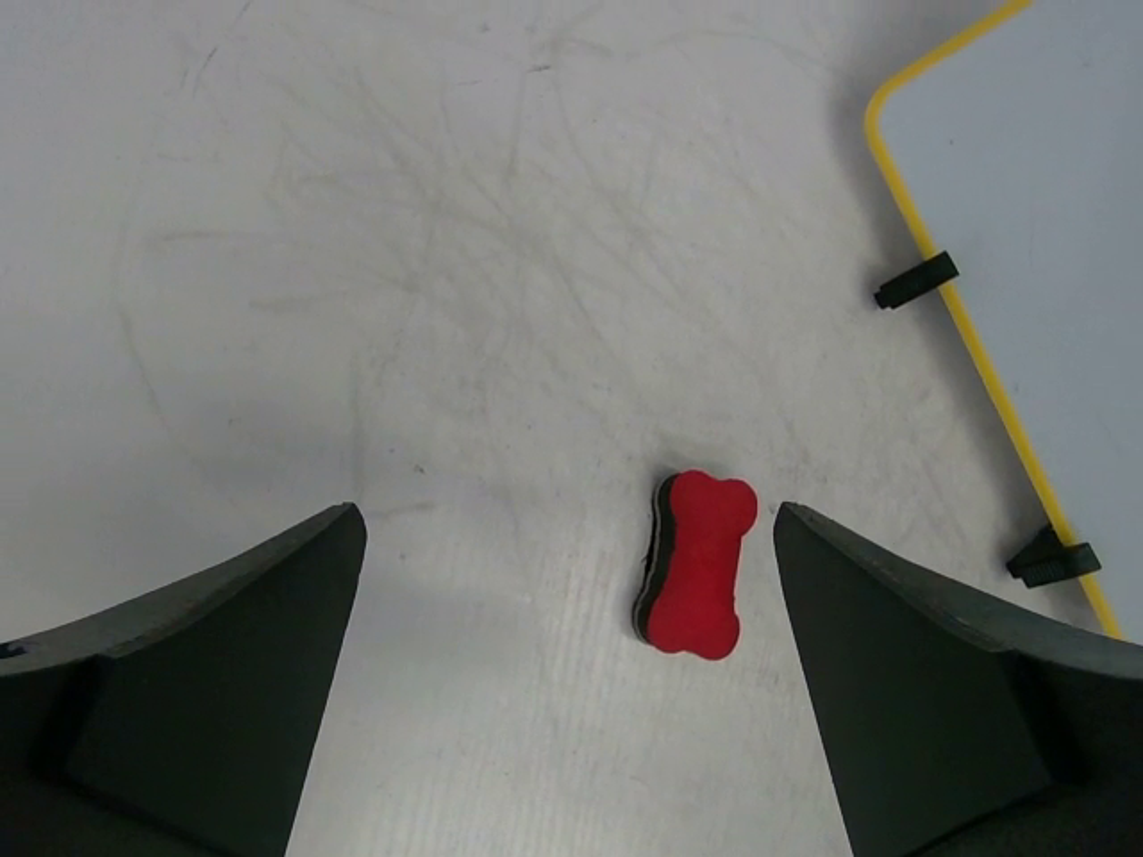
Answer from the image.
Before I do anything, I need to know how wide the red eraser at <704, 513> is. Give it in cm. 3.5cm
